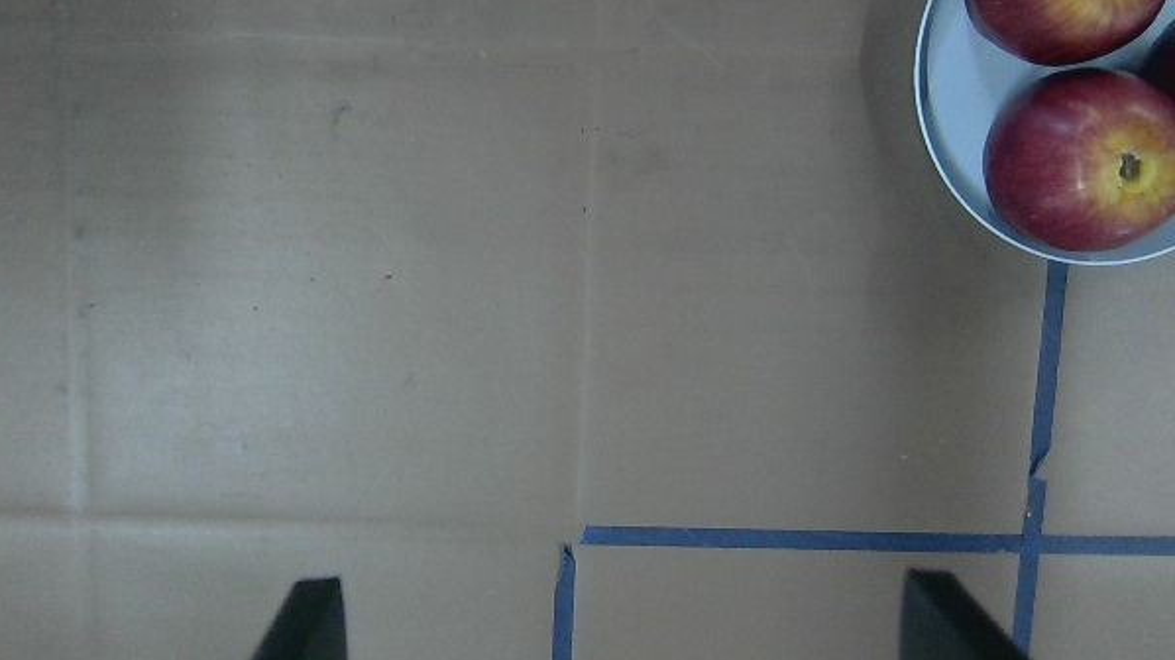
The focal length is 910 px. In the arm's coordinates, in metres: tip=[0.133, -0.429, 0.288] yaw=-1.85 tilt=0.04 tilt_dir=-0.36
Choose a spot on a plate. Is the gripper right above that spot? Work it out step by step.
Plate: at (967, 79)
Going straight down, the gripper lands at: (575, 355)
Offset right in the image ≈ 0.187 m
Offset up in the image ≈ 0.131 m
Image right, in the arm's axes = (cos(yaw), sin(yaw)) = (cos(-1.85), sin(-1.85)) = (-0.276, -0.961)
Image up, in the arm's axes = (-sin(yaw), cos(yaw)) = (0.961, -0.276)
Move = offset right · image right + offset up · image up = 0.187 · (-0.276, -0.961) + 0.131 · (0.961, -0.276) = (0.074, -0.216) m
Goal = tip + move = (0.133, -0.429) + (0.074, -0.216) = (0.207, -0.645) m
Length of the move = √(0.074² + (-0.216)²) = 0.228 m
Lined up (within 0.02 m)? 0.228 ≥ 0.02, so no
